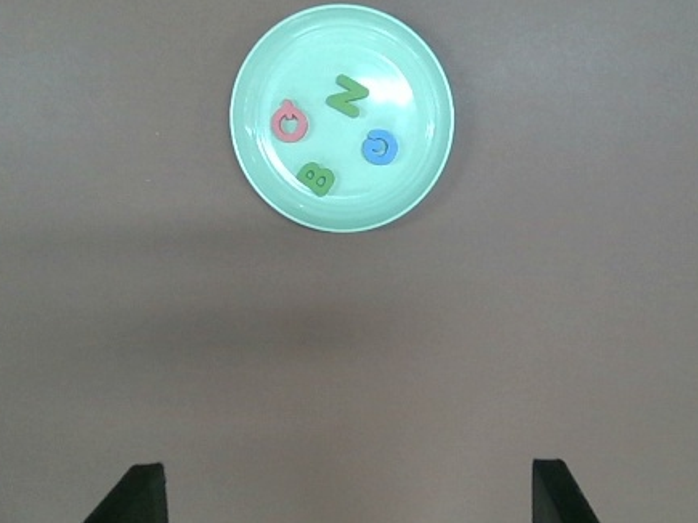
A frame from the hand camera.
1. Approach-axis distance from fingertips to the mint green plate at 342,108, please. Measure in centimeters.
Still 42.3cm.
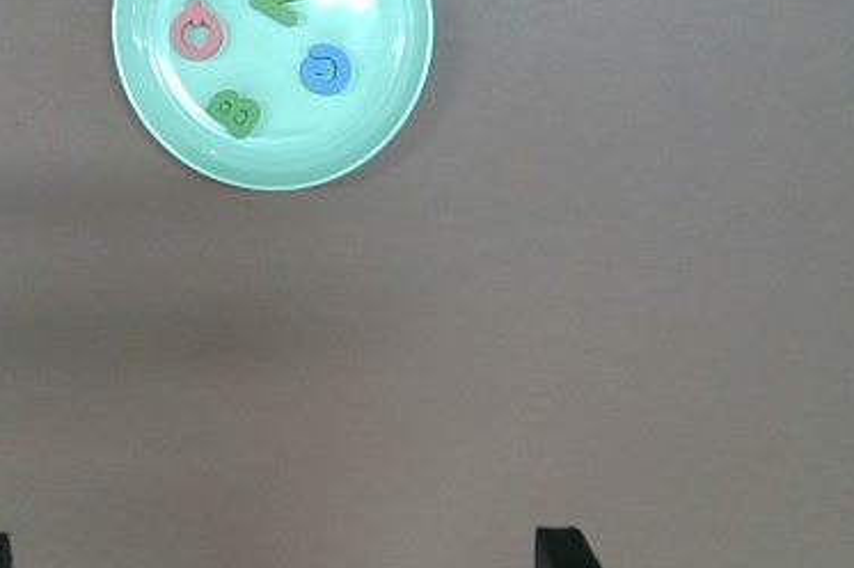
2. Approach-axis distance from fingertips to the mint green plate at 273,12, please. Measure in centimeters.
Still 42.0cm.
